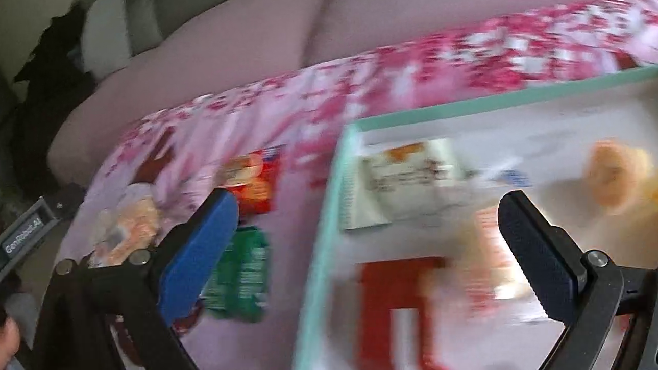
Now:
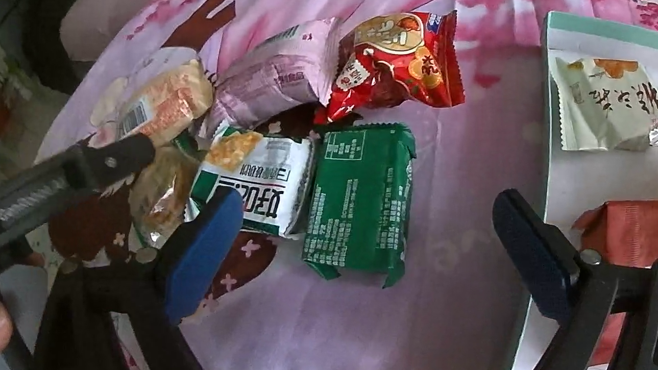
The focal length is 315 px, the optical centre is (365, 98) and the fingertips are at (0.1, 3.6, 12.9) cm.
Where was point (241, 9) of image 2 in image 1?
[177, 151]
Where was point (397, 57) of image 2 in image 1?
[237, 187]
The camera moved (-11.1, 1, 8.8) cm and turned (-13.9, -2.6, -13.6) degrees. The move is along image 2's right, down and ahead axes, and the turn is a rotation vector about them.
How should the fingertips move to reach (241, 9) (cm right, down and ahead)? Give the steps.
Same point in image 1: (177, 151)
Lens distortion: too large to triangulate
Depth ≈ 28.6 cm
Right of the camera ≈ -12.2 cm
Down from the camera ≈ -8.8 cm
Offset = (right, down, depth) − fingertips = (-12.2, -8.8, 28.6) − (0.1, 3.6, 12.9) = (-12.3, -12.4, 15.7) cm
Between the fingers? no
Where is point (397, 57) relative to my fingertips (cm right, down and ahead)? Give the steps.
Same point in image 1: (237, 187)
Lens distortion: too large to triangulate
Depth ≈ 14.9 cm
Right of the camera = (x − centre x) × depth / focal length = (397 − 365) × 14.9 / 315 = 1.5 cm
Down from the camera = (y − centre y) × depth / focal length = (57 − 98) × 14.9 / 315 = -1.9 cm
Offset = (right, down, depth) − fingertips = (1.5, -1.9, 14.9) − (0.1, 3.6, 12.9) = (1.4, -5.5, 2.0) cm
Between the fingers? no
